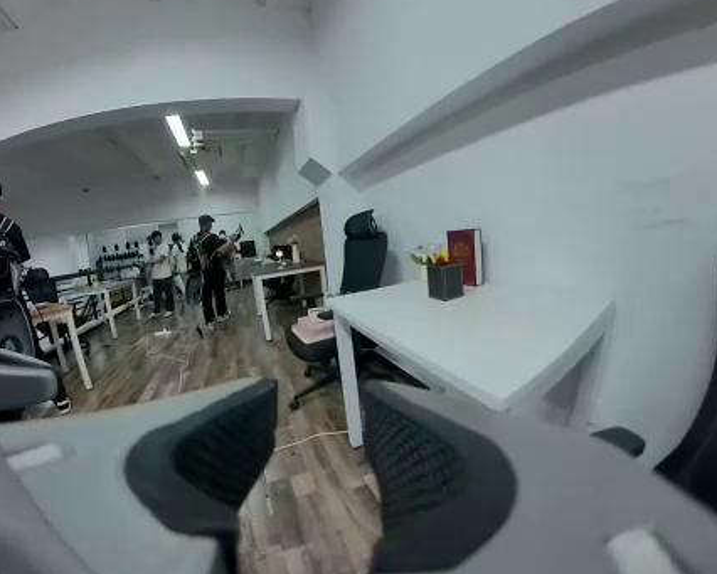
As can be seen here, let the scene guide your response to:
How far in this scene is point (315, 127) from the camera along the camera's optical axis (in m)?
1.63

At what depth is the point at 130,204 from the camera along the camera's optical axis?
158.63 inches

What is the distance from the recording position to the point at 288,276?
4.03 metres

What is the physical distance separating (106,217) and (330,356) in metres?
6.10

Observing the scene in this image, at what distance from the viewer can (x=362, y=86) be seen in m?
1.20

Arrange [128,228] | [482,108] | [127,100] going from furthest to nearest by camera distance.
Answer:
[128,228], [127,100], [482,108]

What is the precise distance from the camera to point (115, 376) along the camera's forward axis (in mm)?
1730

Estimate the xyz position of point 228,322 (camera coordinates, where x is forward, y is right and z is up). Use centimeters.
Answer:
(334.0, -184.0, -54.1)

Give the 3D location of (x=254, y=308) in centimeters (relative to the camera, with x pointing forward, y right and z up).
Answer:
(395.0, -167.9, -38.5)

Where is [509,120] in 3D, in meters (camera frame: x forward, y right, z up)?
(0.745, 0.561, 0.573)

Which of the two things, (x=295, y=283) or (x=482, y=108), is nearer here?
(x=482, y=108)

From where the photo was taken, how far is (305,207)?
2.95 m

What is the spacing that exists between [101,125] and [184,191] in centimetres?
388.6

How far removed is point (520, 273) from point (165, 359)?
2.97 metres

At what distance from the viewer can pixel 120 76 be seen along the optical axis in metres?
1.01

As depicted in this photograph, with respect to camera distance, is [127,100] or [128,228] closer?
[127,100]

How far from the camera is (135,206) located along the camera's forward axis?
4.09 metres

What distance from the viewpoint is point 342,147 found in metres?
1.57

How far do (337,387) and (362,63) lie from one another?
2052 millimetres

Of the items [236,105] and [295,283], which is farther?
[295,283]

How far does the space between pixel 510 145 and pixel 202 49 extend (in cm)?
222.6

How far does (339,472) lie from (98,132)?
5364mm

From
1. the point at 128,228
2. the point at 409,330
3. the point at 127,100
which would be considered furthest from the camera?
the point at 128,228
